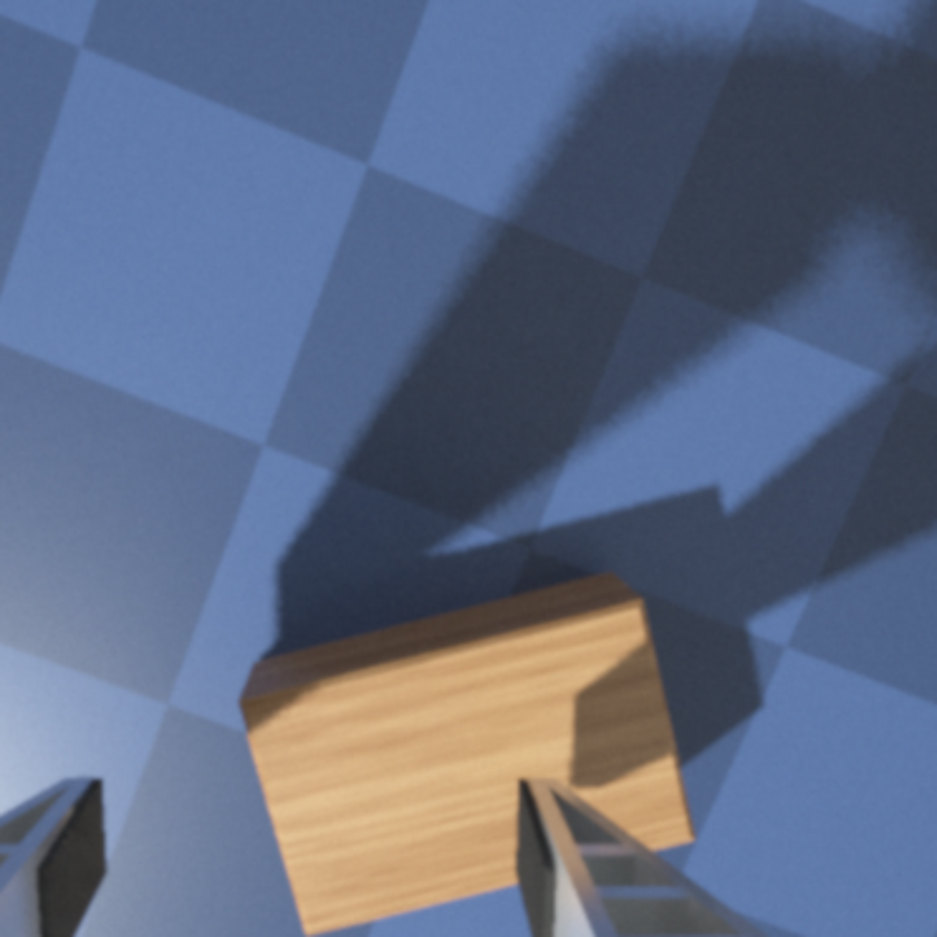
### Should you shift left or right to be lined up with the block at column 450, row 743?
Right

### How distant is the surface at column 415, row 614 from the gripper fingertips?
About 4.8 cm

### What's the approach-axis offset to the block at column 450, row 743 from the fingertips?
About 1.3 cm

